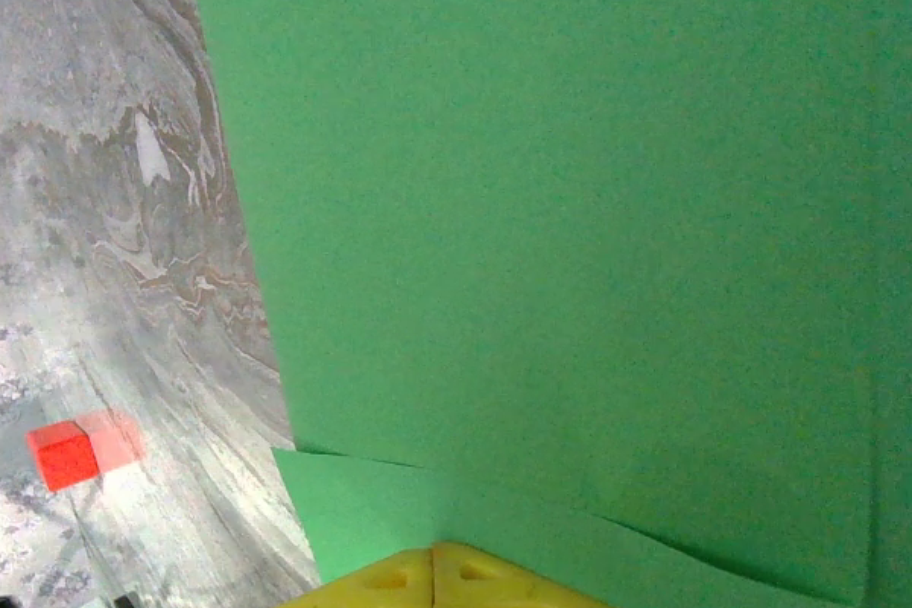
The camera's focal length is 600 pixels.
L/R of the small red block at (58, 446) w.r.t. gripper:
Left
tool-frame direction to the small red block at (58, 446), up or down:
Down
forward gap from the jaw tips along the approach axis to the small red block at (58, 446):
24.7 cm
